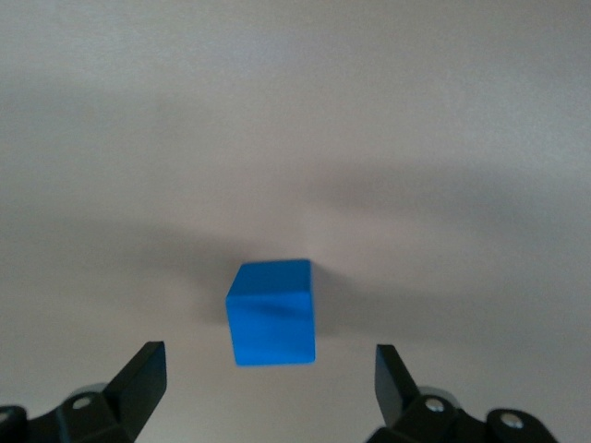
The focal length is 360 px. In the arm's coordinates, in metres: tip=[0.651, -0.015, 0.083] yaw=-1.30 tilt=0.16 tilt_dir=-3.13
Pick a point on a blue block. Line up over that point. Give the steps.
Blue block: pixel (270, 313)
Where the gripper would land: (281, 305)
Gap right in the picture ~ -0.007 m
Gap up in the picture ~ -0.005 m
Picture right, in the arm's axes = (cos(yaw), sin(yaw)) = (cos(-1.30), sin(-1.30)) = (0.267, -0.964)
Picture up, in the arm's axes = (-sin(yaw), cos(yaw)) = (0.964, 0.267)
Move = gap right * picture right + gap up * picture up = -0.007 * (0.267, -0.964) + (-0.005) * (0.964, 0.267) = (-0.007, 0.005) m
Target = tip + move = (0.651, -0.015) + (-0.007, 0.005) = (0.644, -0.010) m
Length of the move = sqrt((-0.007)**2 + 0.005**2) = 0.009 m
Lined up before moving (within 0.02 m)? 0.009 < 0.02, so yes
